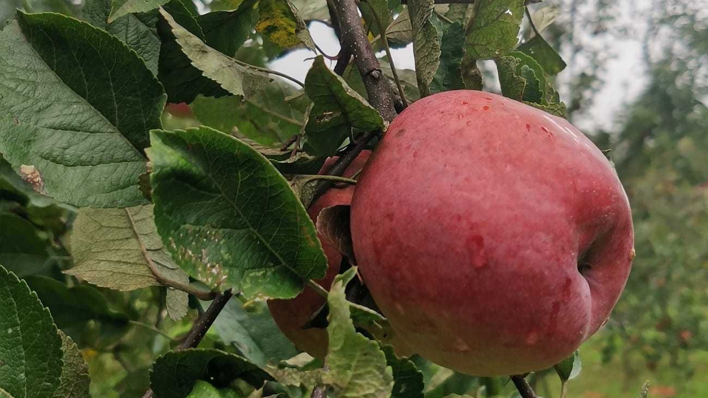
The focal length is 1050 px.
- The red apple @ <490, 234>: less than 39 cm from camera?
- Yes
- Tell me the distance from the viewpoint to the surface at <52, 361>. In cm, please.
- 28.6 cm
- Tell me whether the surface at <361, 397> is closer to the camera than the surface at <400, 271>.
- Yes
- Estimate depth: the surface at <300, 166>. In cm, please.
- 29.6 cm
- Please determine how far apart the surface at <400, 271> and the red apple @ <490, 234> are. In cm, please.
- 2.6 cm
